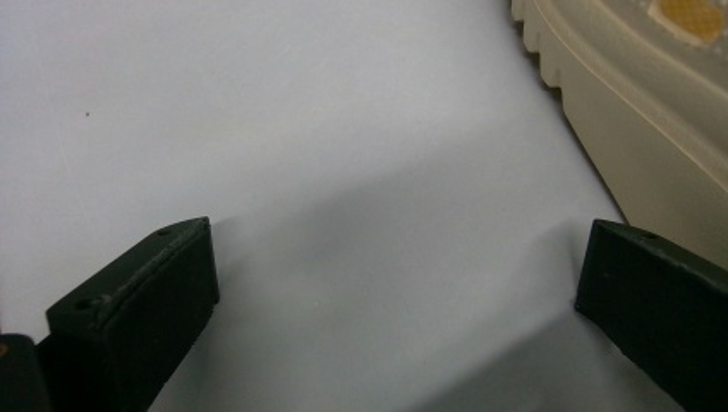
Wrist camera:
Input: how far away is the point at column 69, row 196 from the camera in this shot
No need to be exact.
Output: 4 inches.
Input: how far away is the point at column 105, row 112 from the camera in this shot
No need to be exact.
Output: 5 inches.
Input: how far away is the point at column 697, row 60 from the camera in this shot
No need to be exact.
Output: 3 inches.
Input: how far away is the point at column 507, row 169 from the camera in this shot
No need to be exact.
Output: 5 inches.
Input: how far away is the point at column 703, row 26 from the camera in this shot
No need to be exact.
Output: 3 inches.
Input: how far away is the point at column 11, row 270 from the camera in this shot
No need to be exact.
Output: 4 inches.
